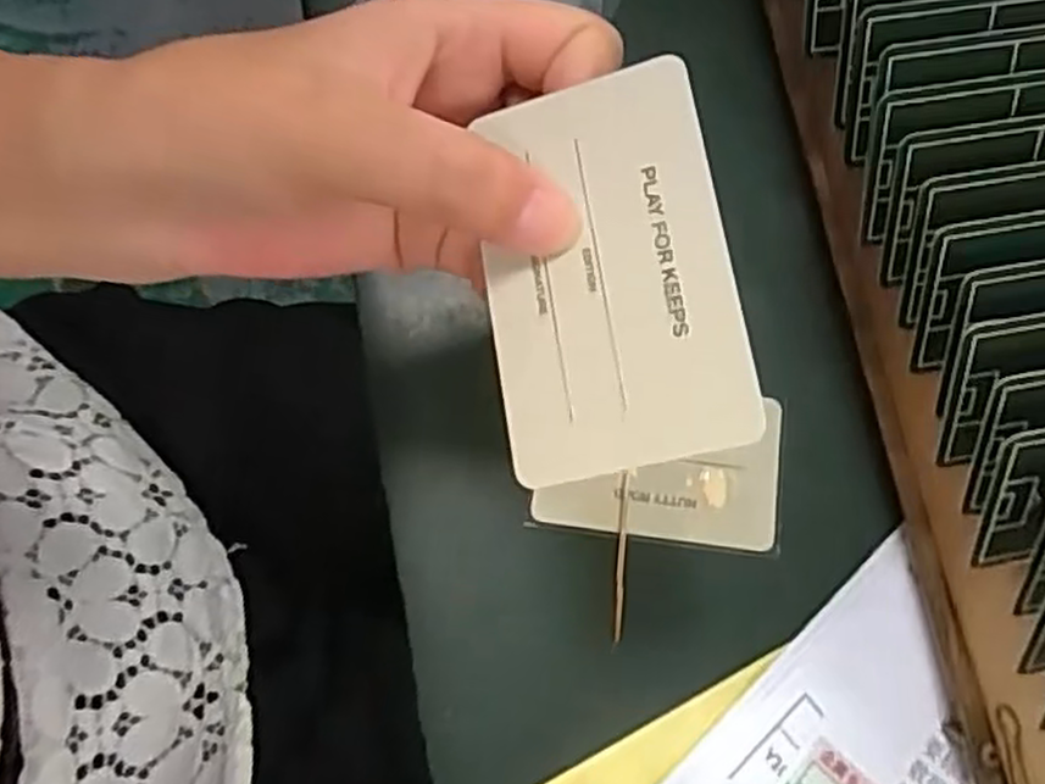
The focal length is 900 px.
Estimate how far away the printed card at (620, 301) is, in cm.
19.2
